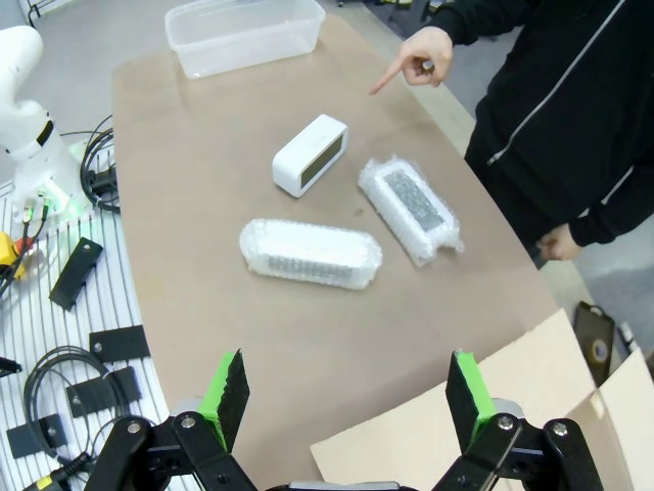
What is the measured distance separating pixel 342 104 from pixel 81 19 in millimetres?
3365

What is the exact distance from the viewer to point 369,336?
48.7cm

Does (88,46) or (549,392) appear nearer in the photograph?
(549,392)

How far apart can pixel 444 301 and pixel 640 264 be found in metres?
1.964

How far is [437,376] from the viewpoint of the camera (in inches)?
18.42

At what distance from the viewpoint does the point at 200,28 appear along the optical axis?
733mm

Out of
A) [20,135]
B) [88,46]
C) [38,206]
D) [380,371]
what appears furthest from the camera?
[88,46]

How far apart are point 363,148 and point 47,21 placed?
397.9cm

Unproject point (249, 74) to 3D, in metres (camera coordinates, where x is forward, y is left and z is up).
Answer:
(0.701, 0.160, 0.372)

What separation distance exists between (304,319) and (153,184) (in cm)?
33.7

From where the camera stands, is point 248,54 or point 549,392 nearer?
point 549,392

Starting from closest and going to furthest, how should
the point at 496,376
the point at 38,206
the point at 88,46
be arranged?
the point at 496,376
the point at 38,206
the point at 88,46

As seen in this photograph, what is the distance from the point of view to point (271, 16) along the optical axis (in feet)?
2.564

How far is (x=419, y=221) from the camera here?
514mm

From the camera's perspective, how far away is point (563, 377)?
1.190ft

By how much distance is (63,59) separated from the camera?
2.055 metres

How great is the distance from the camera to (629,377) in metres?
0.373

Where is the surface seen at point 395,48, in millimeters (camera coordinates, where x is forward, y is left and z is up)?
(2226, -467, 1386)

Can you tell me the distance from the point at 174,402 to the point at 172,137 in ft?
1.484

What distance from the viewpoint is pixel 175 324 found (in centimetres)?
47.2

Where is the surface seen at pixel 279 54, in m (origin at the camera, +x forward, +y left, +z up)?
(0.711, 0.101, 0.423)

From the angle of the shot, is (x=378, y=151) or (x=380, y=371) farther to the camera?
(x=378, y=151)

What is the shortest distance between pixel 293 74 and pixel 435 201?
16.28 inches
